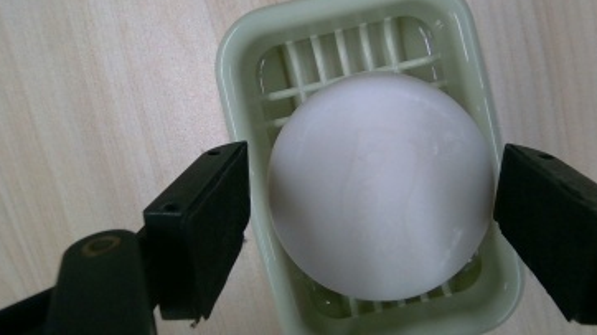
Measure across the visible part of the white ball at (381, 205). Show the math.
True size ≈ 6.2 cm
Opposite edges: (381, 73), (381, 299)
Apparent size = 299 - 73 = 226 px
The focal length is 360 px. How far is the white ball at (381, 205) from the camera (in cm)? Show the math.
Distance from the camera = focal length × true size / apparent size = 360 × 6.2 / 226 = 9.9 cm
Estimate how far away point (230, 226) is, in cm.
8.1
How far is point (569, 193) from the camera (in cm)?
7.0
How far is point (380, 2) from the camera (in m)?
0.113
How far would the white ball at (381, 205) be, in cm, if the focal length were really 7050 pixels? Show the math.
Distance from the camera = focal length × true size / apparent size = 7050 × 6.2 / 226 = 193.4 cm
